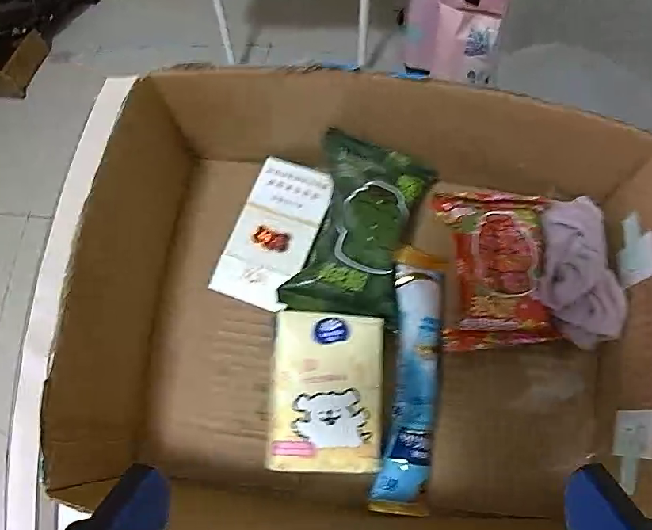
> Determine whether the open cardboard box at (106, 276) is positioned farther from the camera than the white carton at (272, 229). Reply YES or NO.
NO
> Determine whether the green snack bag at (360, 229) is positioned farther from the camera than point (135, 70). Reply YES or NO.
NO
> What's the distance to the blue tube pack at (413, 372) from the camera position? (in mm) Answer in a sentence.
From the lens, the blue tube pack at (413, 372) is about 296 millimeters away.
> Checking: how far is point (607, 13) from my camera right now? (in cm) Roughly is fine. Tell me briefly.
Measured from the camera, point (607, 13) is 65 centimeters away.
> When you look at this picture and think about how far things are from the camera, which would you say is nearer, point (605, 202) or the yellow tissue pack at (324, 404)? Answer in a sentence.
Between point (605, 202) and the yellow tissue pack at (324, 404), the one closer to the camera is the yellow tissue pack at (324, 404).
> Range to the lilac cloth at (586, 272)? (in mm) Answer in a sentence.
Along the camera's viewing axis, the lilac cloth at (586, 272) is 280 millimeters out.
